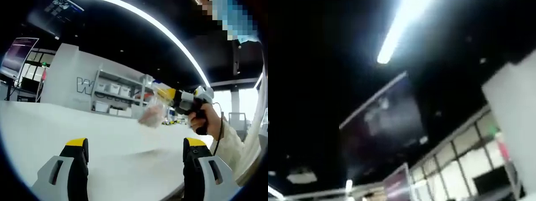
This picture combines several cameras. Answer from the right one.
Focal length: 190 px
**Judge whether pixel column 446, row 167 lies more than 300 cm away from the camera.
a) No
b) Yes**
b

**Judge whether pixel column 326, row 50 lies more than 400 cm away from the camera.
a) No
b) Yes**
a

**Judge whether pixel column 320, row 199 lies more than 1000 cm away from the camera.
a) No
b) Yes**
a

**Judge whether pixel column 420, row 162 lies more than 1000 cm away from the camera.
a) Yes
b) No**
b

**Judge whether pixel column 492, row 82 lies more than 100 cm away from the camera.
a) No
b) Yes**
b

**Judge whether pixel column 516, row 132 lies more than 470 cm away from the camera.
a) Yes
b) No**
b

